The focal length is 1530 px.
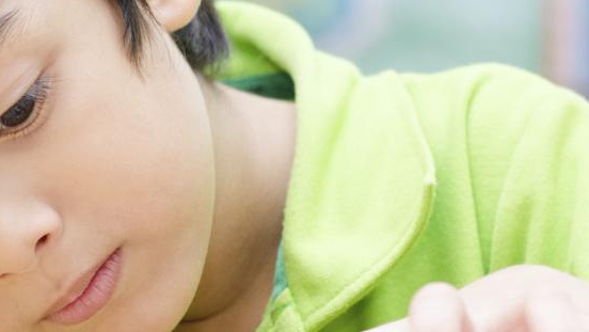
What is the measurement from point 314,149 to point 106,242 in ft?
0.67

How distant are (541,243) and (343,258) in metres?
0.11

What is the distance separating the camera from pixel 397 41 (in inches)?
134

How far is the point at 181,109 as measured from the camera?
2.70ft

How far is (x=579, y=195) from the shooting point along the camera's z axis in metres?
0.86

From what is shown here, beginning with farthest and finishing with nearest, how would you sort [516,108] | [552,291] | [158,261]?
[516,108] → [158,261] → [552,291]

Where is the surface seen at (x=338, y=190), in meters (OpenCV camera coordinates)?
(0.03, 0.01, 0.91)

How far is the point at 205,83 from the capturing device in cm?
97

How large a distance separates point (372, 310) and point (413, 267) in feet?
0.12

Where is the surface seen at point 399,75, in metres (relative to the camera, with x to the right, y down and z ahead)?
(0.07, -0.06, 1.05)

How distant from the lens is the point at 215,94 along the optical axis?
3.17ft

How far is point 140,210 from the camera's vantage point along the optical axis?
773 mm

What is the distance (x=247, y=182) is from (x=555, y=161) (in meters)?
0.19

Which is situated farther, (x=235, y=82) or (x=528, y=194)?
(x=235, y=82)

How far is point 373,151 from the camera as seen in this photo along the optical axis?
3.04 feet

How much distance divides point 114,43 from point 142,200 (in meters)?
0.09

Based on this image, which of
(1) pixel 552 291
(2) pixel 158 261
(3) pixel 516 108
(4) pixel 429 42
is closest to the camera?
(1) pixel 552 291

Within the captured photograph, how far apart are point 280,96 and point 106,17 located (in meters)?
0.31

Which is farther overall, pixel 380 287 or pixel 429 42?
pixel 429 42

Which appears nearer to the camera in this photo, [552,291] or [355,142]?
[552,291]

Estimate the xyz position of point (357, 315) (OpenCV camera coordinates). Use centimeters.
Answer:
(4, 9, 90)

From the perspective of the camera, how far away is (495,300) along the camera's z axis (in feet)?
1.82

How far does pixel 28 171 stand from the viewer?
2.37ft
